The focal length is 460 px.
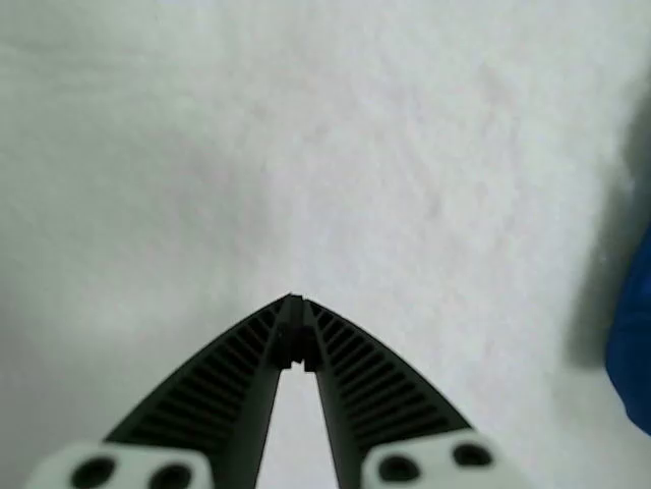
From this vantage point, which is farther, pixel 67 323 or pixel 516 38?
pixel 67 323

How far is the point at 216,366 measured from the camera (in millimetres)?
100

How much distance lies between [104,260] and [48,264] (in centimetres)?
1.9

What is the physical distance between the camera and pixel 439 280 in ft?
0.484

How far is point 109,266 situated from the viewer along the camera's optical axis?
0.152m

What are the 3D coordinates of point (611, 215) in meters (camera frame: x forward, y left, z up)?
(0.141, -0.088, 0.009)

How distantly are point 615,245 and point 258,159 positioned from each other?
0.372ft

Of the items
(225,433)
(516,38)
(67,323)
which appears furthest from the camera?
(67,323)

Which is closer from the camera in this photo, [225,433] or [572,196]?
[225,433]

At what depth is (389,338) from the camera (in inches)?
6.01

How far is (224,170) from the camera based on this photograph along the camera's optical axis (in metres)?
0.143

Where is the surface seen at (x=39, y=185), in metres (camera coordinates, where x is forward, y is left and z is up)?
(0.146, 0.091, 0.018)

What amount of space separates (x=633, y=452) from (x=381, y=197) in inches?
4.93

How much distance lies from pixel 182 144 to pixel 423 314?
9.3cm

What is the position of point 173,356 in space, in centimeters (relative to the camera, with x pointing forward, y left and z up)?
(15.8, 5.2, -3.8)

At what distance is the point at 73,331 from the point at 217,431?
0.328 ft

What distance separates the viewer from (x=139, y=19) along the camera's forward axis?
0.442ft

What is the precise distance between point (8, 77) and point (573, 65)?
0.550 ft

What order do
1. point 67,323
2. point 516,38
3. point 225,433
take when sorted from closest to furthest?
point 225,433 < point 516,38 < point 67,323

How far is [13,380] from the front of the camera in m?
0.163

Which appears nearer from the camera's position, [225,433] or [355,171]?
[225,433]

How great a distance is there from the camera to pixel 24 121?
14.2cm

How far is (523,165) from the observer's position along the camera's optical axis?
139 millimetres
